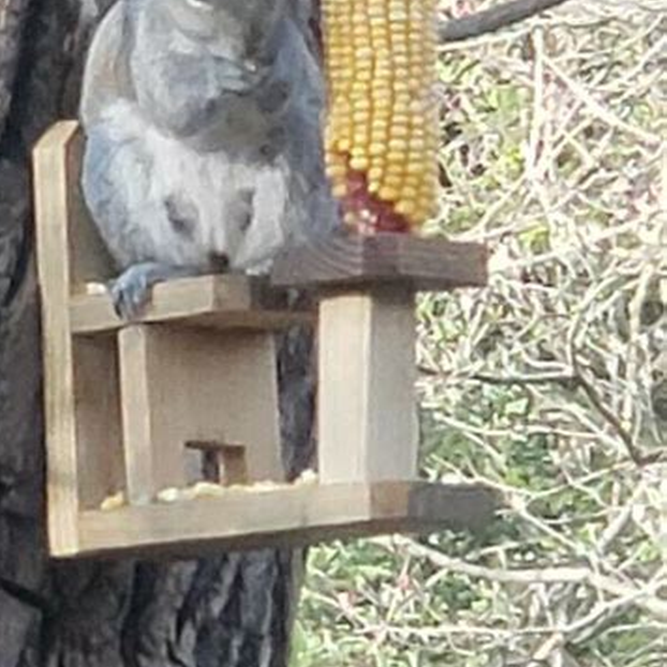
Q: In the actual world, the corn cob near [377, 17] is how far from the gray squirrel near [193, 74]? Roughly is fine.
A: About 9 cm apart.
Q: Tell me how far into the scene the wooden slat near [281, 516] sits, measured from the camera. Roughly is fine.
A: The camera is 175 cm from the wooden slat near [281, 516].
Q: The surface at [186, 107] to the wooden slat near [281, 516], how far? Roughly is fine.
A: Somewhere around 20 cm.
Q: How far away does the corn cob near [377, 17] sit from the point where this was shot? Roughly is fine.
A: Maybe 178 cm.
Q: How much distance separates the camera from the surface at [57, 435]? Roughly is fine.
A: 186 cm.
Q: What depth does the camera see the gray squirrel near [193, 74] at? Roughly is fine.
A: 182 cm from the camera.
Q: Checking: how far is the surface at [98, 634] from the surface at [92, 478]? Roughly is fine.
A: Around 8 cm.
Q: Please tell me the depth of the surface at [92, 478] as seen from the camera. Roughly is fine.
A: Around 187 cm.
